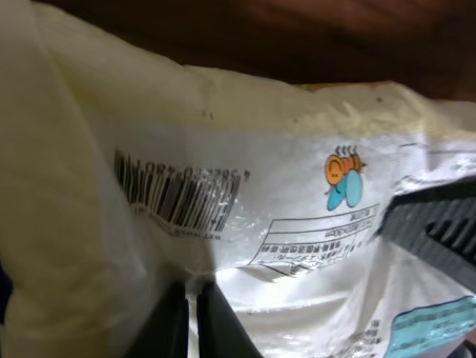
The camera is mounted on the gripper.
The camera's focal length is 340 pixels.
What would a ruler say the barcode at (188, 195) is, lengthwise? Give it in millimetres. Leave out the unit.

30

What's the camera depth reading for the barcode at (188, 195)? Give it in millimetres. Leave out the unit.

85

